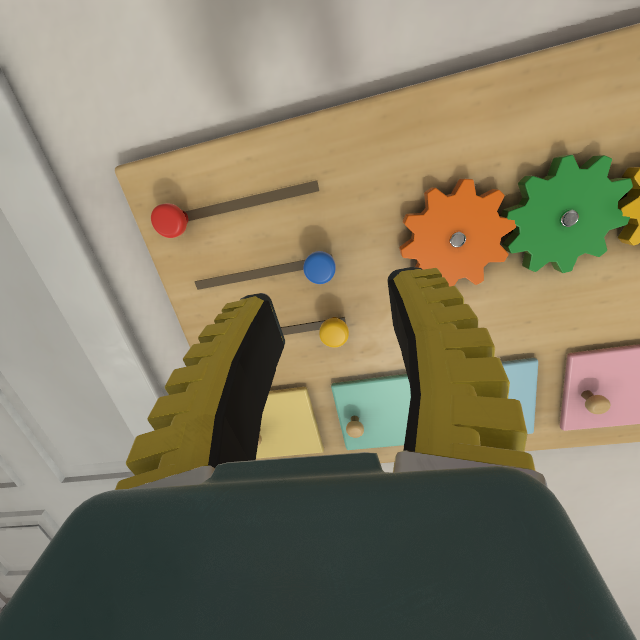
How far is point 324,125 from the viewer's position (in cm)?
23.7

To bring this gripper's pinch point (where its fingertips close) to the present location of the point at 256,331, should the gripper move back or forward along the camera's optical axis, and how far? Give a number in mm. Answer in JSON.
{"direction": "back", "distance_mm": 19}

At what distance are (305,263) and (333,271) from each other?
0.076ft

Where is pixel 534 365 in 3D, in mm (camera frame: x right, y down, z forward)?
(197, 42, 294)

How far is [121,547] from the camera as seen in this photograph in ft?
0.153

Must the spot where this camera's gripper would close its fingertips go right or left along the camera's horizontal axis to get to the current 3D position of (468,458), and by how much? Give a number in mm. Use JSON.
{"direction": "right", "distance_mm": 21}

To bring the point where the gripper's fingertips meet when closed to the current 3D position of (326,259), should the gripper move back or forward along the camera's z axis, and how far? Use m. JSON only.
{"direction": "forward", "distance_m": 0.110}

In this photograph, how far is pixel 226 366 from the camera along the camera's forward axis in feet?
0.333

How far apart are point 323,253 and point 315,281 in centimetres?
2.3

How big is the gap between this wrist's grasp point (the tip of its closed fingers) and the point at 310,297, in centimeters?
15.6

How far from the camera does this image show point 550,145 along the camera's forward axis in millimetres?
230

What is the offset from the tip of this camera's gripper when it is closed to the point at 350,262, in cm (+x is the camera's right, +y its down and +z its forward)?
(2.1, -4.8, 13.8)

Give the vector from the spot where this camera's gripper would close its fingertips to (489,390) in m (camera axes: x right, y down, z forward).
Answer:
(0.033, 0.018, -0.068)

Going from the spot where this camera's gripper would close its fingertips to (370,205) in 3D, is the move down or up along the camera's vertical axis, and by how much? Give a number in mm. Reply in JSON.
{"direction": "up", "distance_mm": 90}

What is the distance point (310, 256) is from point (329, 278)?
0.076 ft

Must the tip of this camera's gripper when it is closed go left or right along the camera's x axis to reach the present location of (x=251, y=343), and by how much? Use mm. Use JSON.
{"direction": "left", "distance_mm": 30}

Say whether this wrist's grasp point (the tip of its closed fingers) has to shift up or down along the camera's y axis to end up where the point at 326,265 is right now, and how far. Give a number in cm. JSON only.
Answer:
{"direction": "up", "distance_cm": 4.1}

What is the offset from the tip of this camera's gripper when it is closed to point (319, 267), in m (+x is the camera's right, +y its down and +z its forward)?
(-0.006, -0.040, 0.113)

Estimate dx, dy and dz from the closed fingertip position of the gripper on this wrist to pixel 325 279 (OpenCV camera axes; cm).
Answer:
(-0.1, -3.1, 11.7)

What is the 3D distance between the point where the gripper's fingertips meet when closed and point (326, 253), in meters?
0.125
